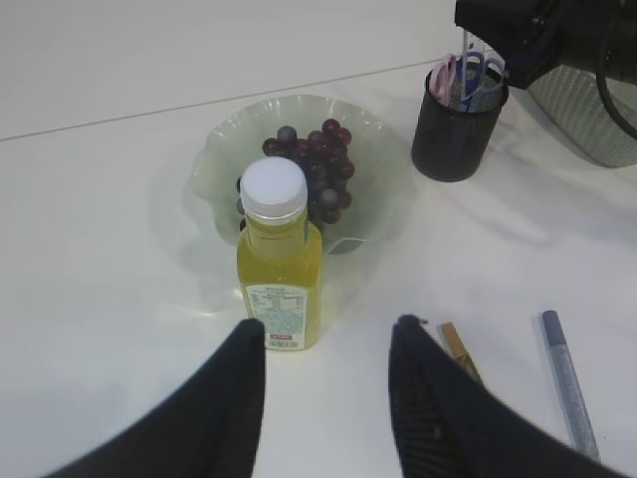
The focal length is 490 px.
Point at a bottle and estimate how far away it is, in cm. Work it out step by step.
Position in the image: (280, 253)
Edge pixels: (238, 253), (321, 253)
Size in the image = 321 - 238 = 83 px
Real size ≈ 5.8 cm
Distance = focal length · real size / size in the image = 490 · 5.8 / 83 = 34.2 cm
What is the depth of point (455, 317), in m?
0.461
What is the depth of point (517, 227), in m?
0.522
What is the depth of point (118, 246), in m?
0.504
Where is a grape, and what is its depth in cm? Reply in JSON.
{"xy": [330, 126], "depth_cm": 47.2}
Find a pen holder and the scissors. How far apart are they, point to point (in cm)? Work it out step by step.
Pen holder: pixel (452, 136), depth ≈ 50.7 cm
Scissors: pixel (443, 75), depth ≈ 51.7 cm
Offset in the image plane ≈ 6.7 cm
Depth offset = 51.7 - 50.7 = 1.0 cm
Distance = √(offset in the image plane² + depth offset²) = √(6.7² + 1.0²) = 6.8 cm
